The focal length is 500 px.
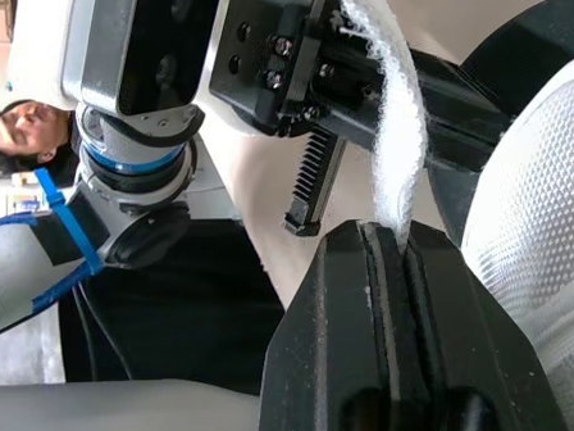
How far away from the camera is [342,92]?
14.9 centimetres

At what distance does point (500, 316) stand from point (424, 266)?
0.48 inches

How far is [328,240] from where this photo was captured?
0.264ft

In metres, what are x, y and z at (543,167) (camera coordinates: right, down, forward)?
(0.046, -0.009, 0.086)

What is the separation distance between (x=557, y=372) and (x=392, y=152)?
0.044 meters

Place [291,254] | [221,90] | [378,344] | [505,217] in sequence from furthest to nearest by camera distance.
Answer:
[291,254] > [221,90] > [505,217] > [378,344]

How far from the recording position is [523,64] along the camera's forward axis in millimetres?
129

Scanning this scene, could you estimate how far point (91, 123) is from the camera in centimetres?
24.9

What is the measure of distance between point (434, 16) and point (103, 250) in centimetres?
24.7

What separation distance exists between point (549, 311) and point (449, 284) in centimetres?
2.4

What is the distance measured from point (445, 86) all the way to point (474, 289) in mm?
70

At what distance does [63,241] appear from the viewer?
1.064 ft

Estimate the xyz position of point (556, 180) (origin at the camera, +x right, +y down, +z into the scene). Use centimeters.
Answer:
(4.6, -0.6, 8.2)

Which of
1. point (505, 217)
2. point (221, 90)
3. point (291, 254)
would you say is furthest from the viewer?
point (291, 254)

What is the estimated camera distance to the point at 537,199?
0.282 ft

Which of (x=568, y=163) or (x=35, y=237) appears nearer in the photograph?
(x=568, y=163)

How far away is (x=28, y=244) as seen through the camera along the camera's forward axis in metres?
0.317

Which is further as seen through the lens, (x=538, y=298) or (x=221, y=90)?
(x=221, y=90)

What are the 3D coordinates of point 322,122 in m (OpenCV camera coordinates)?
(0.011, -0.029, 0.157)

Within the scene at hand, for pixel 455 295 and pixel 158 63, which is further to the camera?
pixel 158 63

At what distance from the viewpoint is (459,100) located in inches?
4.73

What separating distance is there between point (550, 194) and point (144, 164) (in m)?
0.226

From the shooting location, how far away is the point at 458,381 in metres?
0.056
